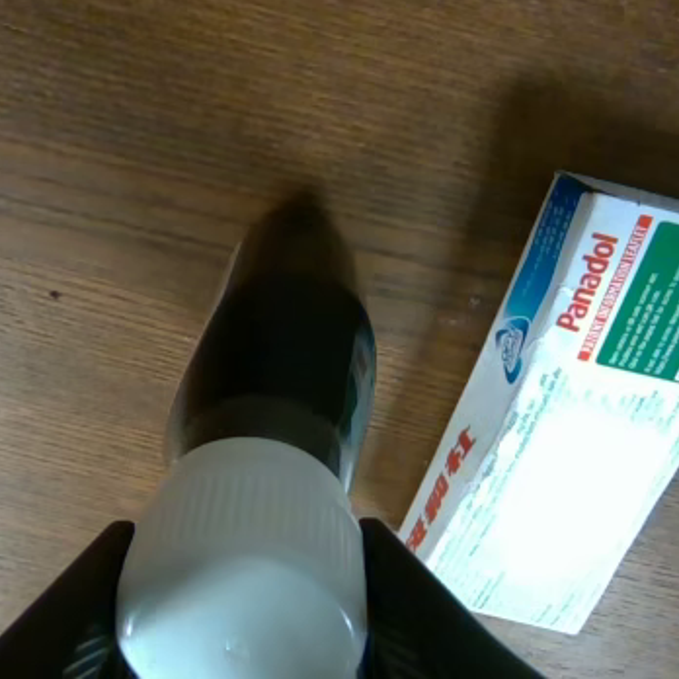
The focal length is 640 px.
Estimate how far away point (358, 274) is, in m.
0.169
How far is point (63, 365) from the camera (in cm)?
18.6
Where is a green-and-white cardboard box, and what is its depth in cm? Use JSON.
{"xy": [654, 281], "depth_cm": 13.5}
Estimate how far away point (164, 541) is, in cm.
7.5
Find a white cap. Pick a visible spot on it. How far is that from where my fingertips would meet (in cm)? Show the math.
Where the fingertips would meet: pixel (246, 554), depth ≈ 9.5 cm
White cap: pixel (242, 584), depth ≈ 7.0 cm
Ahead = object depth - fingertip depth = 7.0 - 9.5 = -2.5 cm
Right of the fingertips ≈ 0.0 cm
Down from the fingertips ≈ -0.5 cm
Distance = sqrt(ahead^2 + right^2 + down^2) = sqrt((-2.5)^2 + 0.0^2 + (-0.5)^2) = 2.5 cm
